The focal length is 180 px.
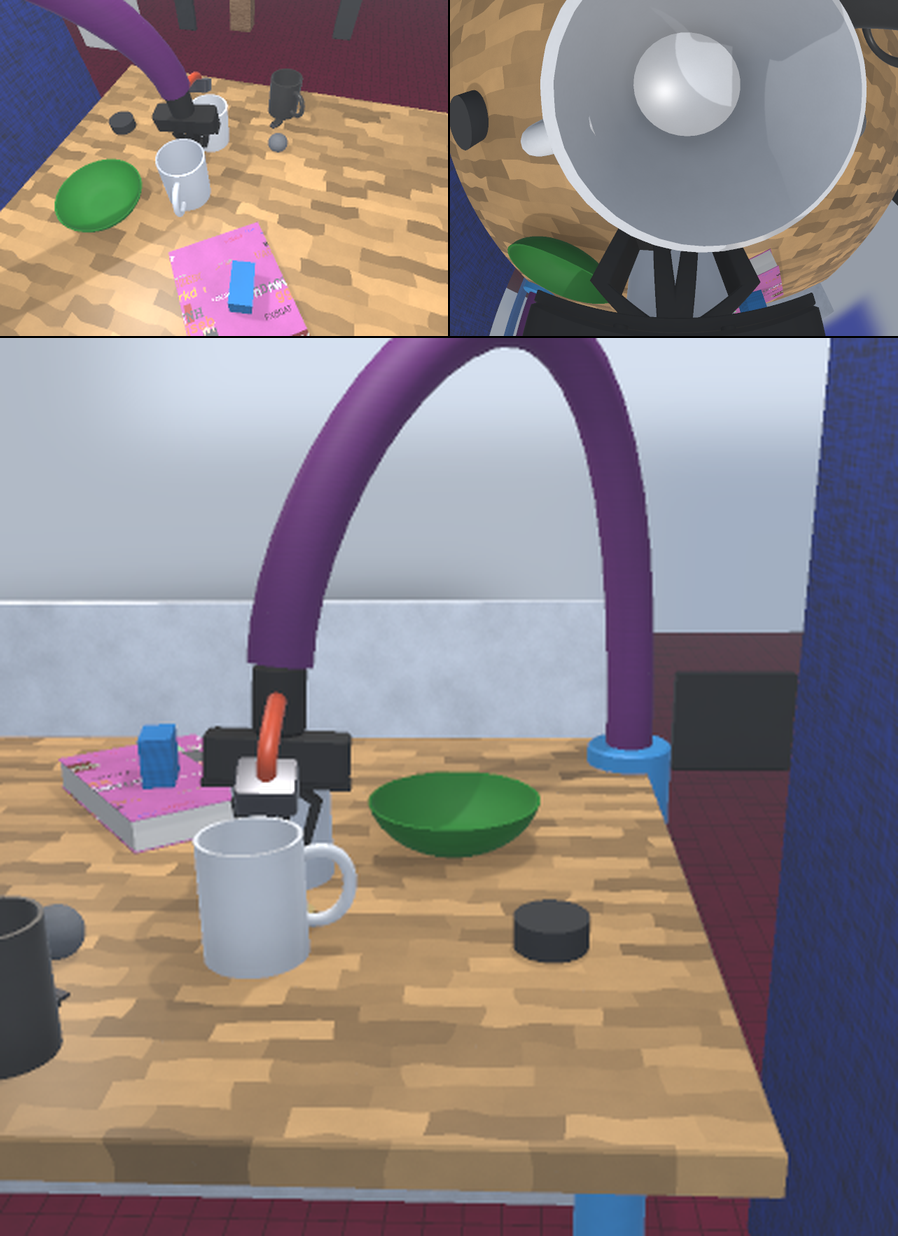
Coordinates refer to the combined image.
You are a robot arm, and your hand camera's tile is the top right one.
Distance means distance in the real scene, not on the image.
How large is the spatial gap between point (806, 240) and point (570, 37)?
1.102 ft

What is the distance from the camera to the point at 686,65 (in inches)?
3.82

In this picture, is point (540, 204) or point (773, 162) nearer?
point (773, 162)

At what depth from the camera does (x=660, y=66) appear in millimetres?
97

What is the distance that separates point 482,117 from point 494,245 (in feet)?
1.693

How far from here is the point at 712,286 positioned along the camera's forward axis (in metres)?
0.095

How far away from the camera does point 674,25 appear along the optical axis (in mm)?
69

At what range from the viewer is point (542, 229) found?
168mm

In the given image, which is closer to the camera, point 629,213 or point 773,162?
point 629,213

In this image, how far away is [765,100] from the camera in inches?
3.03

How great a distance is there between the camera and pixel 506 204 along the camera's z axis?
14.8cm

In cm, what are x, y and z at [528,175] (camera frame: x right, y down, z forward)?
(-14.0, 0.7, 13.2)

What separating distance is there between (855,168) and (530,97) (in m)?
0.368

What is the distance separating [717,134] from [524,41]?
16.3cm

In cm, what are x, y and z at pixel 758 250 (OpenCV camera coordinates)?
(11.7, 11.3, 20.8)

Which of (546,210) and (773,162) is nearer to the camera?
(773,162)

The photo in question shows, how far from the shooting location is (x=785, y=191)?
0.050 meters
